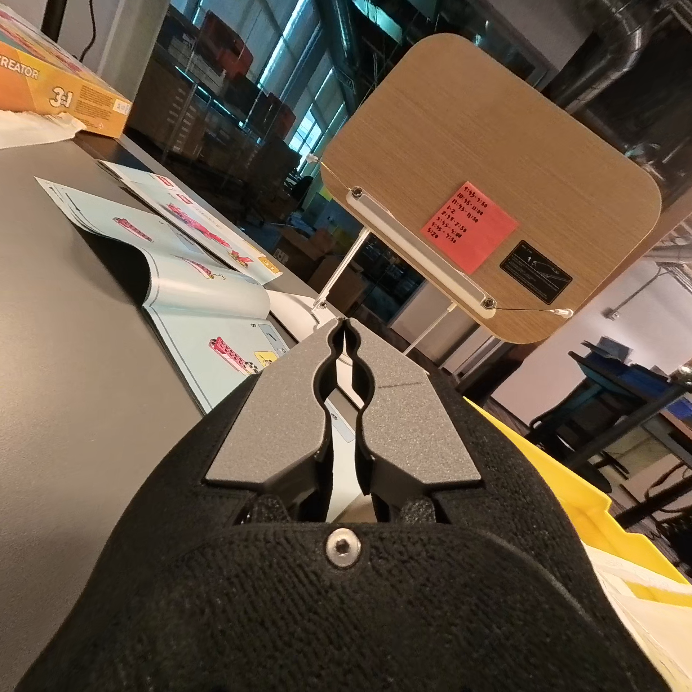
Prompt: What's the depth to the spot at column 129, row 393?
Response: The depth is 15.9 centimetres.

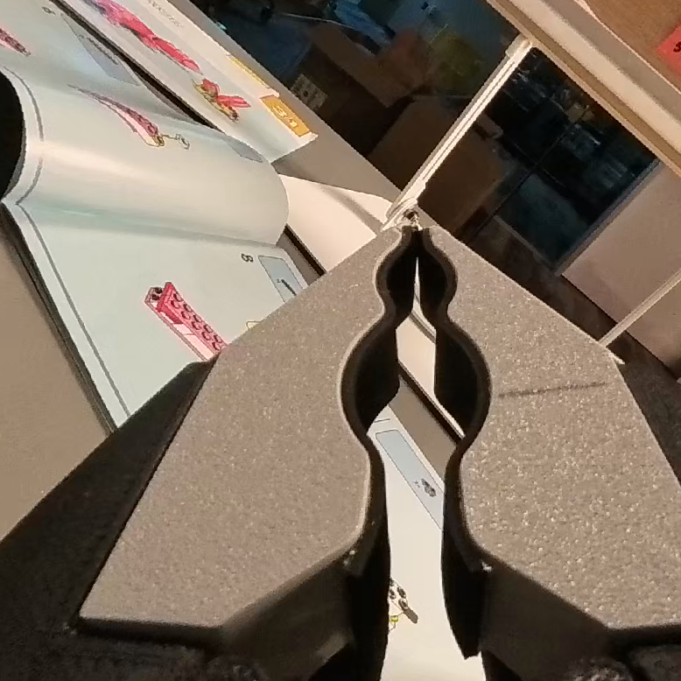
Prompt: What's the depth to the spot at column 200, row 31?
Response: The depth is 50.0 centimetres.

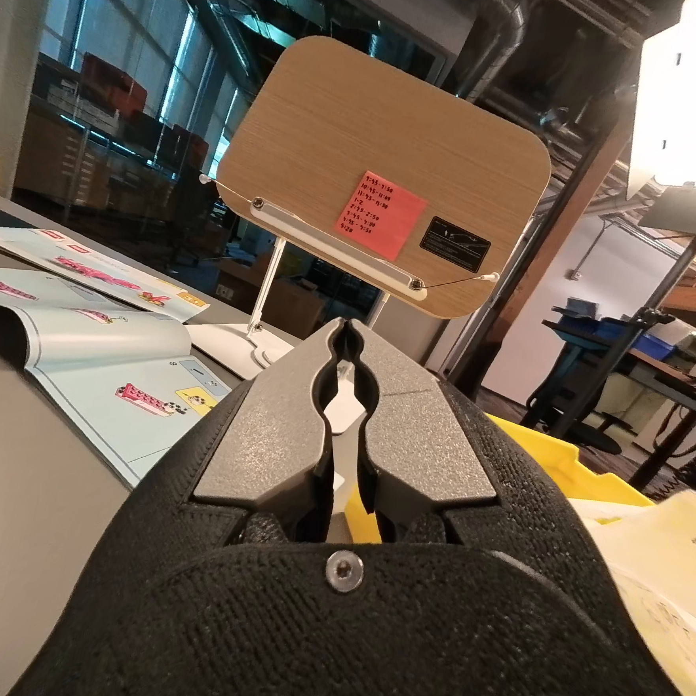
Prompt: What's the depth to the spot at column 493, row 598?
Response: The depth is 4.7 centimetres.

